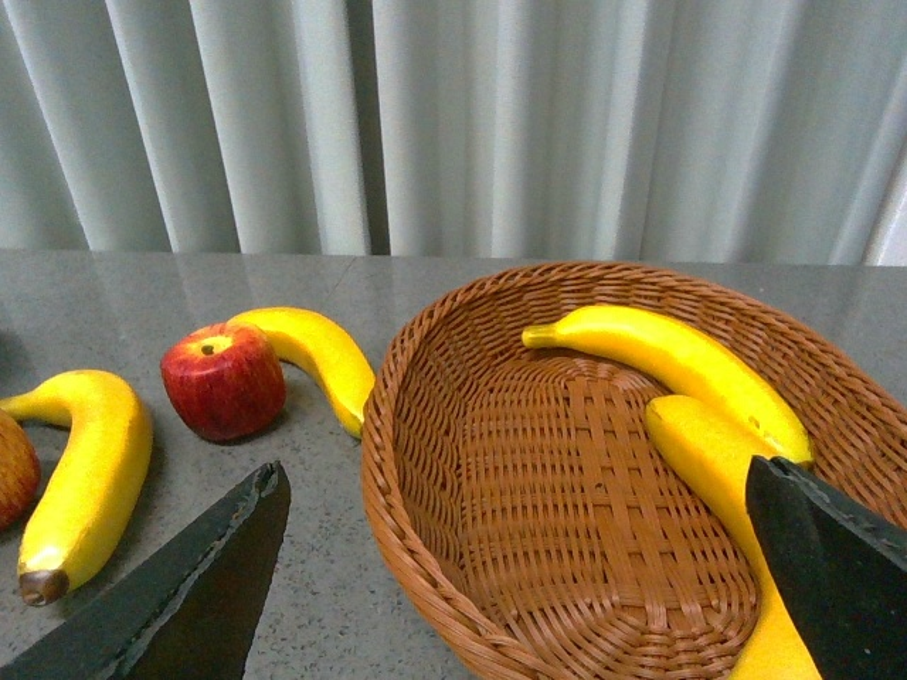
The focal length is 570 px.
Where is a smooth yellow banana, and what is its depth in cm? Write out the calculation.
Position in the image: (641, 339)
Opposite edges: (564, 317), (796, 416)
Apparent span = sqrt((796 - 564)^2 + (416 - 317)^2) = 252 px
Physical span: about 15.4 cm
Distance = focal length * physical span / apparent span = 570 * 15.4 / 252 = 34.8 cm
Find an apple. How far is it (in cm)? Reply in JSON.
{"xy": [221, 374], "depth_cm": 32.2}
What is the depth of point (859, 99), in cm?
54.0
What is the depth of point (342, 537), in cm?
28.1
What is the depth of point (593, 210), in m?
0.622
